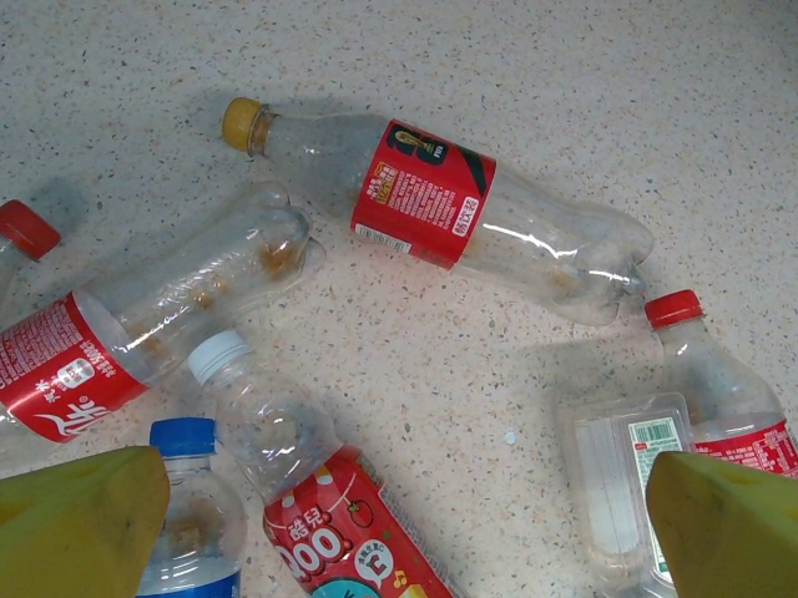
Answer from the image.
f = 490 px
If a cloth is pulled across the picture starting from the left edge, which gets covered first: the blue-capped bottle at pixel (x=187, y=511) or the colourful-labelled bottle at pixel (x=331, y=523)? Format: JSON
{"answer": "the blue-capped bottle"}
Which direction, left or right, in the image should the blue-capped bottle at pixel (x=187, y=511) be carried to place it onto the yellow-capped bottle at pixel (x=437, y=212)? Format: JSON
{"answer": "right"}
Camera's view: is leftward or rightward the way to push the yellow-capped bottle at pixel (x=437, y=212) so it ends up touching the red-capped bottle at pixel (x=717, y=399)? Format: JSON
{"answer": "rightward"}
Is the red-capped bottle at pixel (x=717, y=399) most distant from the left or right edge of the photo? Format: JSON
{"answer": "left"}
